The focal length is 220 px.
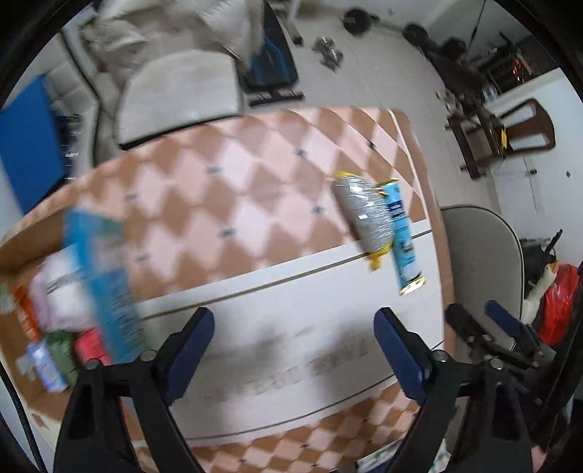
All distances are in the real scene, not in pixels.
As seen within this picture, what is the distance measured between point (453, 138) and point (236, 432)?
7.137ft

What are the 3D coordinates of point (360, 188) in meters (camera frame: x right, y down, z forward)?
(0.087, -0.075, 0.272)

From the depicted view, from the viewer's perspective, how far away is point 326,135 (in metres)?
0.300

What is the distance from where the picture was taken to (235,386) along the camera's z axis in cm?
26.3

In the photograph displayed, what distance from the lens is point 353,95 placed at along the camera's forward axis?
1.150 metres

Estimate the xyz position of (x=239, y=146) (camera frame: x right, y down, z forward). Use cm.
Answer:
(-7.2, -13.3, 27.1)

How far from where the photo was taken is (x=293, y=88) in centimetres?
106.1

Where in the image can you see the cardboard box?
[22, 236]

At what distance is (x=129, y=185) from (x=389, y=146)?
1.326 ft

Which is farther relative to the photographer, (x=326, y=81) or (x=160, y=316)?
(x=326, y=81)

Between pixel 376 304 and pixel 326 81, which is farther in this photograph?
pixel 326 81

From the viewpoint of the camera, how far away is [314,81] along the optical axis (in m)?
1.094

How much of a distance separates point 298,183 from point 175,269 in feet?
0.638

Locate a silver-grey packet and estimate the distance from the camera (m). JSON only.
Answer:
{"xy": [364, 215], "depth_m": 0.274}

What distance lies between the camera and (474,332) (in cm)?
11.5

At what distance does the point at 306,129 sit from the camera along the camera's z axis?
293mm

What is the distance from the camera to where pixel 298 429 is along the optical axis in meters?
0.281

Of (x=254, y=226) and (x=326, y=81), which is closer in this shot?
(x=254, y=226)

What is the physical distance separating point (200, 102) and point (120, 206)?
0.510 meters

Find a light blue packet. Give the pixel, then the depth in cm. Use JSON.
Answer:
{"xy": [402, 236], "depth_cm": 29.8}
